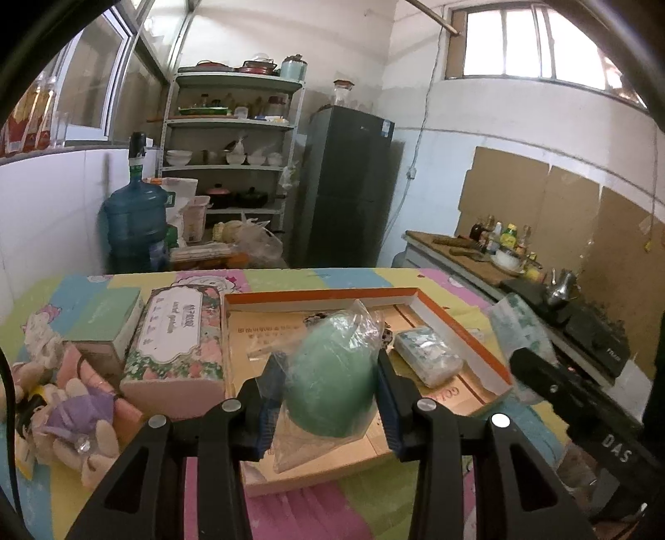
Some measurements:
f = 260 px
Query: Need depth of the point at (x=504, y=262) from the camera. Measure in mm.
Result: 961 millimeters
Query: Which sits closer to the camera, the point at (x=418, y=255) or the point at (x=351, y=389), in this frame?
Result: the point at (x=351, y=389)
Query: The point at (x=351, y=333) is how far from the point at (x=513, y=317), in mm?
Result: 117 millimeters
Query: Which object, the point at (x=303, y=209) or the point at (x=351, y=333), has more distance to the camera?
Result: the point at (x=303, y=209)
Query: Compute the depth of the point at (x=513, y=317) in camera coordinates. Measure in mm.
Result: 137 millimeters
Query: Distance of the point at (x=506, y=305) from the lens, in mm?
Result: 145 millimeters
